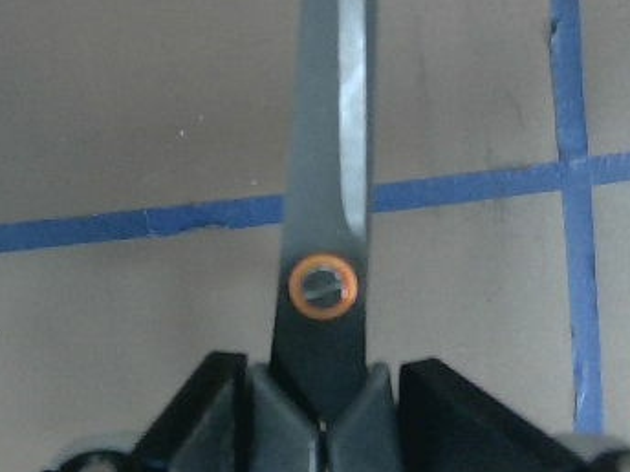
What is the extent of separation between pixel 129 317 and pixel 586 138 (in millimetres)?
164

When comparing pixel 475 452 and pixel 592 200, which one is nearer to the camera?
pixel 475 452

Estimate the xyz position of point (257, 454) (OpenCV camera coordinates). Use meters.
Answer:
(-0.009, 0.034, 0.136)

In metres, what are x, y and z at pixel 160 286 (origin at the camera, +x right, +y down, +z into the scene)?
(-0.051, 0.017, 0.279)

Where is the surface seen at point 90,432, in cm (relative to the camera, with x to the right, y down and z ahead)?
(-7.5, 6.5, 28.2)

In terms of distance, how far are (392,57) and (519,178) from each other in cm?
5.8

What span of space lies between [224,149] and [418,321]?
0.09 metres

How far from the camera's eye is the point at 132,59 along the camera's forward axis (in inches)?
10.54

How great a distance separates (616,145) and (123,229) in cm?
16.6

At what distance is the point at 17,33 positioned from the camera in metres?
0.26

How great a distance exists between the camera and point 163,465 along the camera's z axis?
4.22 inches

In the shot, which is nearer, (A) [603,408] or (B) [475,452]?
(B) [475,452]

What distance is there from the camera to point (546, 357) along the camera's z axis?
0.977 ft

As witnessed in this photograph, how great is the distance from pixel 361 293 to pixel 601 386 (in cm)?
19.1

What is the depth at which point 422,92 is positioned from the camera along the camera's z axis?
0.919 ft

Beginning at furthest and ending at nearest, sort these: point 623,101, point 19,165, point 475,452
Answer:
point 623,101, point 19,165, point 475,452

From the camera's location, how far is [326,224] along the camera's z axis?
0.14m

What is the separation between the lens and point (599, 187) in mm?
291

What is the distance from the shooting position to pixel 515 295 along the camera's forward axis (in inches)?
11.55

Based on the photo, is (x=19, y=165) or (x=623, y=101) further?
(x=623, y=101)

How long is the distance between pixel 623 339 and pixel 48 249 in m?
0.20

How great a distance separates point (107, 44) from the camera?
0.27 meters

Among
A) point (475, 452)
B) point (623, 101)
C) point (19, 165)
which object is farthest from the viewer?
point (623, 101)
